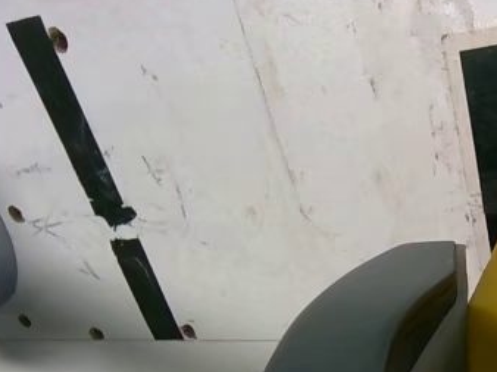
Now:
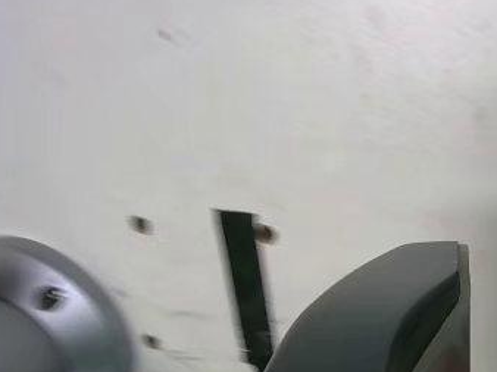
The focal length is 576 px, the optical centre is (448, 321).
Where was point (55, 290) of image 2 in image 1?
out of view
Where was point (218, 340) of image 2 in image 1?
[67, 194]
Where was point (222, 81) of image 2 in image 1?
out of view
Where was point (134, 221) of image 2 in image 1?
out of view
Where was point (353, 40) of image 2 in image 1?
out of view
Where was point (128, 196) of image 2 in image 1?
out of view
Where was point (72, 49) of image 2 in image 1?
out of view
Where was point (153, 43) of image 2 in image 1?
out of view
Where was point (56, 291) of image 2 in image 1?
out of view
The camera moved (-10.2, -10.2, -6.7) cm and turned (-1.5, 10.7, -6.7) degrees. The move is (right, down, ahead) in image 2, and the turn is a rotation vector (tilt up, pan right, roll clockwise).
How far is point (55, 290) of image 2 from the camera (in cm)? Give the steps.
Same point in image 1: out of view, so can't triangulate
Depth by eye ≈ 29.1 cm
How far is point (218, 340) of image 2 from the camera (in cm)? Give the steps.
Same point in image 1: (67, 194)
Lens distortion: small
With the camera's turn undone = (67, 194) rotated by (1.5, -10.7, 6.7) degrees = (-93, 98)
Disparity in x = -93 - 218 = -311 px
Pixels from centre = -93 - 448 = -541 px
Depth = (focal length × move right - pixels from centre × move ahead) / disparity = (576 × (-10.2) - (-541) × (-6.7)) / (-311) = (-5875.2 - 3624.7) / (-311) = -9499.9 / (-311) = 30.5 cm
